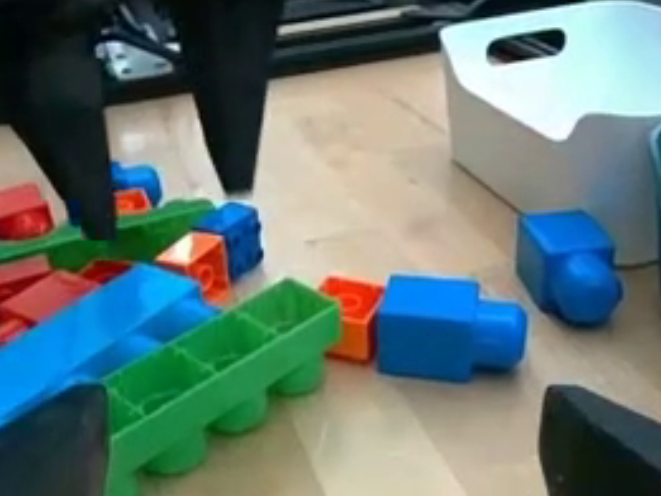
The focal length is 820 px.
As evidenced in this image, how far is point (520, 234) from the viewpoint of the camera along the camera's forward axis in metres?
0.41

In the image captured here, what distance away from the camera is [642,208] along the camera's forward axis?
0.41 m

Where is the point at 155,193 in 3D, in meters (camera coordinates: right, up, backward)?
(-0.108, 0.033, -0.492)

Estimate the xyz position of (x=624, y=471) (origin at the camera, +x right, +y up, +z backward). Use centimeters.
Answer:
(3.0, -2.3, -8.7)

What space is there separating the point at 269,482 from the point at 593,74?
394mm

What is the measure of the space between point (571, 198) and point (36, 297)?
10.42 inches

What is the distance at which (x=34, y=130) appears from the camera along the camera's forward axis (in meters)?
0.27

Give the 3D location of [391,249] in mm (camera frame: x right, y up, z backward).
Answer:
(32, -1, -453)

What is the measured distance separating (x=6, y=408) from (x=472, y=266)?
244 mm

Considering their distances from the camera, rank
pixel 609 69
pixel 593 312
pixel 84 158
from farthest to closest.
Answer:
pixel 609 69 → pixel 593 312 → pixel 84 158

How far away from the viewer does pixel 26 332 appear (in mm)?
332

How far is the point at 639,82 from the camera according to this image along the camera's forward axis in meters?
0.55

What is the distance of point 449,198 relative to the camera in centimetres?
50.9

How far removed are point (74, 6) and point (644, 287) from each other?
0.957 feet

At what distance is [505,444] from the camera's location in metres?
0.31

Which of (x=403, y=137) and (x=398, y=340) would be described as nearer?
(x=398, y=340)

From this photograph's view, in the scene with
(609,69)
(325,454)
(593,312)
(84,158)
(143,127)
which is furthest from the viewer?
(143,127)

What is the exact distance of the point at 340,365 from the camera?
1.182 feet

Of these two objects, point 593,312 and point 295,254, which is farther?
point 295,254

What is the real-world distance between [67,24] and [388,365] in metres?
0.19

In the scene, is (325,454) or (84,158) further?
(325,454)

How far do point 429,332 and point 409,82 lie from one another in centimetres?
42.3

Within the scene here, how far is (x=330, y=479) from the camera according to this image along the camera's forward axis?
0.981 feet
